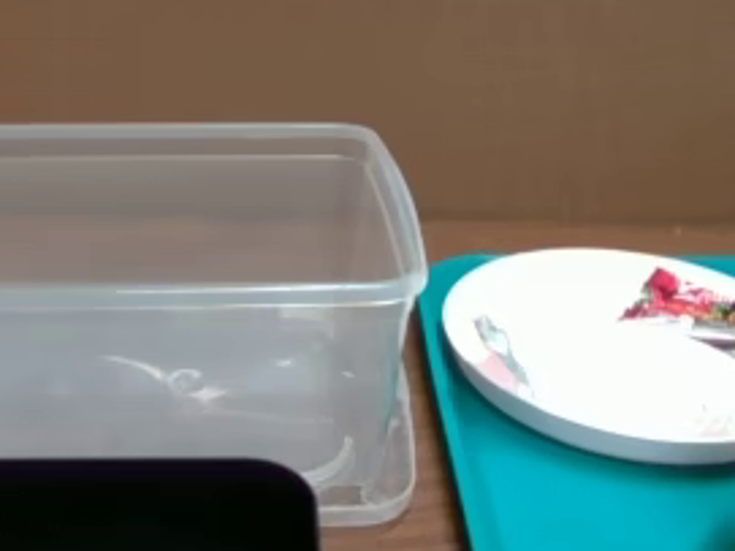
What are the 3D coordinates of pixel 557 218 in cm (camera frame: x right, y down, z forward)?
(13.1, -3.9, 63.3)

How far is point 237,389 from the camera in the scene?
0.328 metres

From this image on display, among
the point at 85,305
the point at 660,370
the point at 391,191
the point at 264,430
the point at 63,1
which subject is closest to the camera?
the point at 85,305

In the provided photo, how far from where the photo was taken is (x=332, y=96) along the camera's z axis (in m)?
0.588

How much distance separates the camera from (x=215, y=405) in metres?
0.332

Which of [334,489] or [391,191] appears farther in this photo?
[391,191]

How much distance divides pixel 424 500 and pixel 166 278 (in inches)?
8.13

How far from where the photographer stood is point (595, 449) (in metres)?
0.383

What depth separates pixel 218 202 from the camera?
46.5 cm

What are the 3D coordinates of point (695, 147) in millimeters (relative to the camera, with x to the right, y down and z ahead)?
(220, -85, 622)

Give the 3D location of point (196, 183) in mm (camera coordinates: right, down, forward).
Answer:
(-90, -48, 459)

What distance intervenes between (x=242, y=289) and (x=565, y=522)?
161 millimetres

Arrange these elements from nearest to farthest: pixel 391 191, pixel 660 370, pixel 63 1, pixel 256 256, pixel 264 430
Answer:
pixel 264 430
pixel 391 191
pixel 660 370
pixel 256 256
pixel 63 1

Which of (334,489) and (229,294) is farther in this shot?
(334,489)

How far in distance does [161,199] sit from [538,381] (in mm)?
213

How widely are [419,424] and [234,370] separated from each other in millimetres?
118

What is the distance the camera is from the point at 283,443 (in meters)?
0.348

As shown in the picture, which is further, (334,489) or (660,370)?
(660,370)

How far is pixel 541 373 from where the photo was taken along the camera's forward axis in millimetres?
434

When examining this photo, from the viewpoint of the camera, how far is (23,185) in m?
0.449

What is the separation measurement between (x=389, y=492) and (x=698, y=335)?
17.3 centimetres

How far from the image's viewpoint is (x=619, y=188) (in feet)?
2.071

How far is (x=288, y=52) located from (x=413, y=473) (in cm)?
31.6
